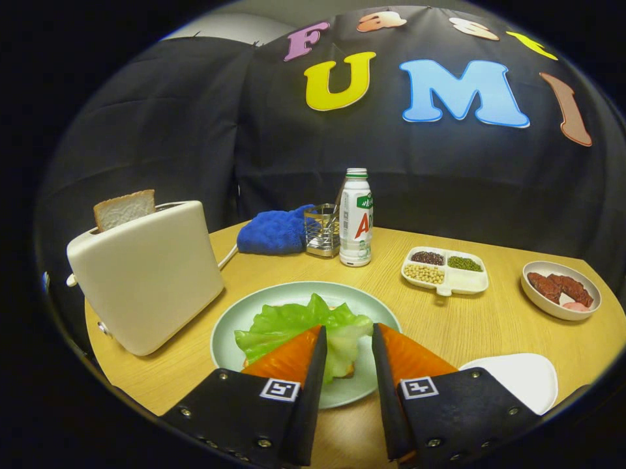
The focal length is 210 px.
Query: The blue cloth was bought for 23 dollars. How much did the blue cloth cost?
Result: 23 dollars
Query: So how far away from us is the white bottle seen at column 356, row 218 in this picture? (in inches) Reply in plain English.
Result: Looks like 15 inches.
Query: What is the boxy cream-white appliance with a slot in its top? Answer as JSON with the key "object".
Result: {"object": "toaster"}
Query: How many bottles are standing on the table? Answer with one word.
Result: One
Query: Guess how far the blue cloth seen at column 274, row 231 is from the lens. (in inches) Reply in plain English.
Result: About 18 inches from the camera.
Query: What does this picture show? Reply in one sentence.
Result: A two-jawed gripper reaches over a plate of lettuce on a wooden table, with a toaster, a bottle, a blue cloth and small dishes of food around it, in front of a black cloth backdrop with colourful letters.
